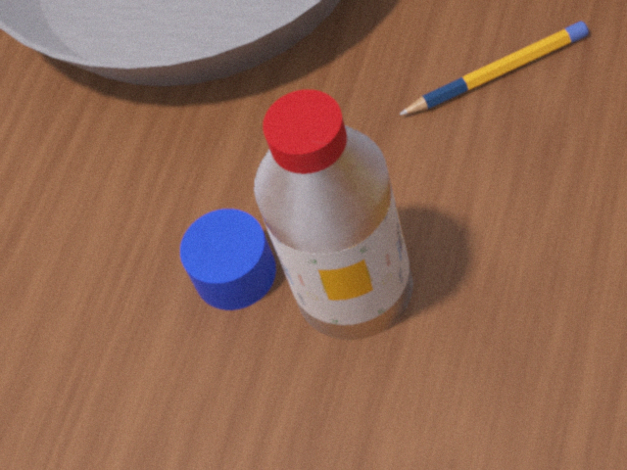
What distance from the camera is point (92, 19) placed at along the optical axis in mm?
686

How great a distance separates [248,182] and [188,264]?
0.068 m

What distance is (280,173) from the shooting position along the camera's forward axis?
478 millimetres

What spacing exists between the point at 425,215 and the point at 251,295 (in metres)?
0.090

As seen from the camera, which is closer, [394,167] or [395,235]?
[395,235]

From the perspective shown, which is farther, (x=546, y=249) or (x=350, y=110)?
(x=350, y=110)

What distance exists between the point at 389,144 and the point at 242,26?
0.370 feet

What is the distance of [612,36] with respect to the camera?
0.621 m

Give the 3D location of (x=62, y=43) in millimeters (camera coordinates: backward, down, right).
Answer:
(-678, -104, -136)

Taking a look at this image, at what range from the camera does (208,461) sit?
54.1cm

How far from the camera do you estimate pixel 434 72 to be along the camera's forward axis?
62.9cm

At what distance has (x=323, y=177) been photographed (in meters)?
0.472

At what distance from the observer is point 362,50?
0.645 meters

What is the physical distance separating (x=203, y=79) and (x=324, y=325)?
0.166 metres

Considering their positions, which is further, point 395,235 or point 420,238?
point 420,238

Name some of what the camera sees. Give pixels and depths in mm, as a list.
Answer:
- bottle [332,217]: 480 mm
- pencil [499,68]: 615 mm

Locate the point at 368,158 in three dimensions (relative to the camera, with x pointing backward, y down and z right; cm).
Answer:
(-48.7, -3.0, 2.2)

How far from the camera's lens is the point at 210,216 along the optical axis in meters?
0.576
